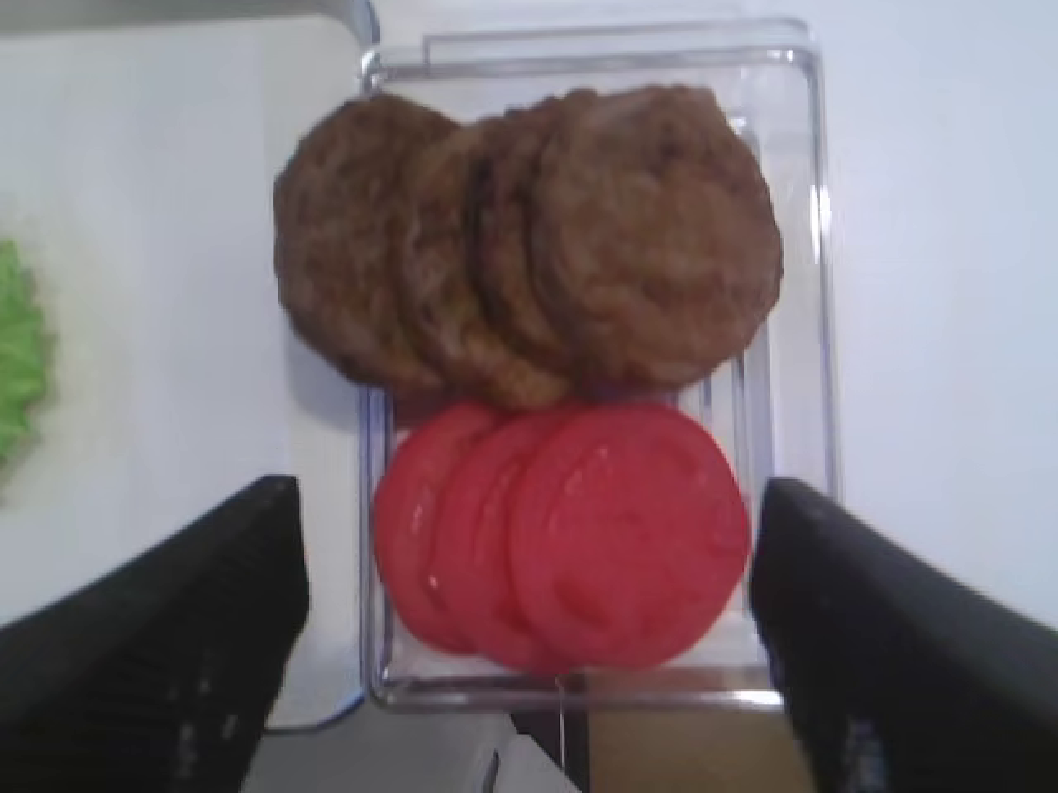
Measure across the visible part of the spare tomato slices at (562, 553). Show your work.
Physical size ≈ 7.4 cm
Edge pixels: (562, 408), (562, 671)
Size in the image = 671 - 408 = 263 px
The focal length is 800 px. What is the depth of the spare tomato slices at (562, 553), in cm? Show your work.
Depth = focal length · physical size / size in the image = 800 · 7.4 / 263 = 22.5 cm
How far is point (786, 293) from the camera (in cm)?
27.0
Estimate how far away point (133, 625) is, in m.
0.075
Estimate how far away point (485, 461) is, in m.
0.229
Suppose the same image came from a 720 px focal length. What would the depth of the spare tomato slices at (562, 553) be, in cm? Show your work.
Depth = focal length · physical size / size in the image = 720 · 7.4 / 263 = 20.3 cm
